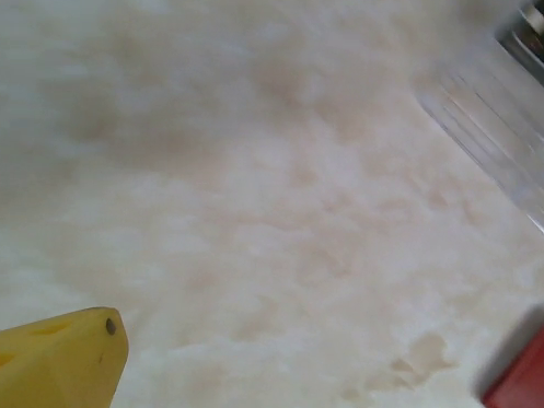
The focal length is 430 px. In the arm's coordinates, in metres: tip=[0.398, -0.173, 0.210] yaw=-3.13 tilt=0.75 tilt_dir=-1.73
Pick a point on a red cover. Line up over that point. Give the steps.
Red cover: at (523, 398)
Spot straight below the gripper: (290, 311)
Error right in the image ≈ 0.150 m
Error up in the image ≈ -0.053 m
Image right, in the arm's axes = (cos(yaw), sin(yaw)) = (cos(-3.13), sin(-3.13)) = (-1.000, -0.012)
Image up, in the arm's axes = (-sin(yaw), cos(yaw)) = (0.012, -1.000)
Move = error right · image right + error up · image up = 0.150 · (-1.000, -0.012) + (-0.053) · (0.012, -1.000) = (-0.151, 0.051) m
New position = tip + move = (0.398, -0.173) + (-0.151, 0.051) = (0.247, -0.122) m
Length of the move = √((-0.151)² + 0.051²) = 0.159 m
Lined up before the move (within 0.02 m)? 0.159 ≥ 0.02, so no
